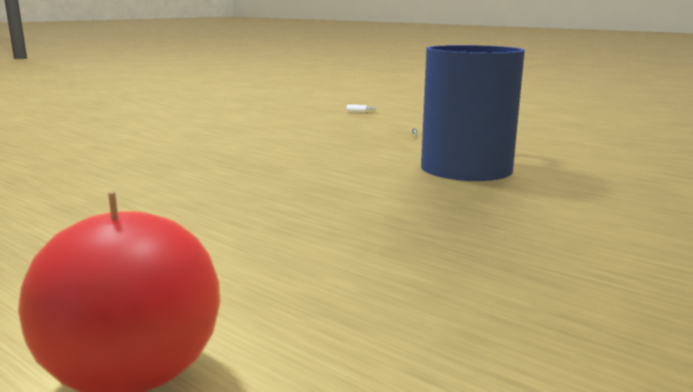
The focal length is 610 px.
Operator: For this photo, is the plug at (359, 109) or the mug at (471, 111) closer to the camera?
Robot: The mug
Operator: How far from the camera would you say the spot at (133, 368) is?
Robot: 198 millimetres
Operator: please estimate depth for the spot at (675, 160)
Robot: 550 millimetres
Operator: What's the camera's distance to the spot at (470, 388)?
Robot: 227 millimetres
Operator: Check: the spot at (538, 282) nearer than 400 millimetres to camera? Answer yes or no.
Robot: Yes
